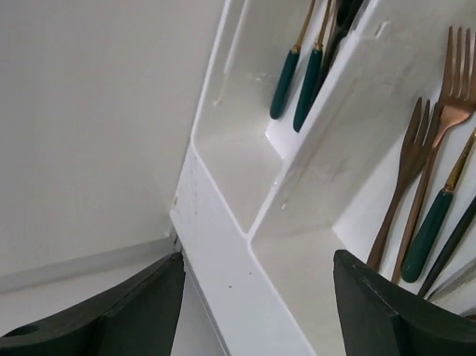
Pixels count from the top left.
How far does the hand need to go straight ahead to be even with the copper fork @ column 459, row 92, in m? Moving straight along its axis, the tool tip reaches the level of the copper fork @ column 459, row 92 after 0.127 meters.
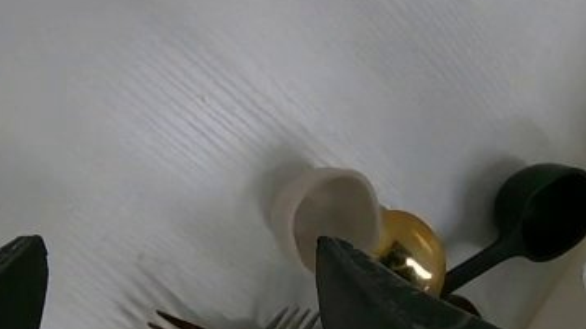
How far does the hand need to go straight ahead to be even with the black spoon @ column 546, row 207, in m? Moving straight along its axis, the tool tip reaches the level of the black spoon @ column 546, row 207 after 0.102 meters.
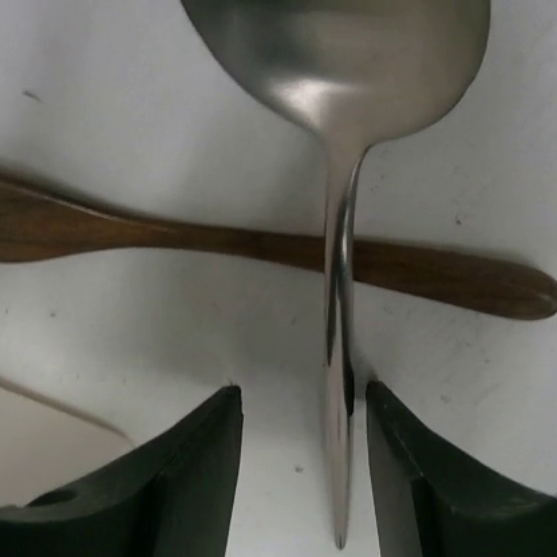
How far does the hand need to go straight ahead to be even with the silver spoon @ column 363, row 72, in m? Moving straight along its axis, the tool tip reaches the level of the silver spoon @ column 363, row 72 after 0.013 meters.
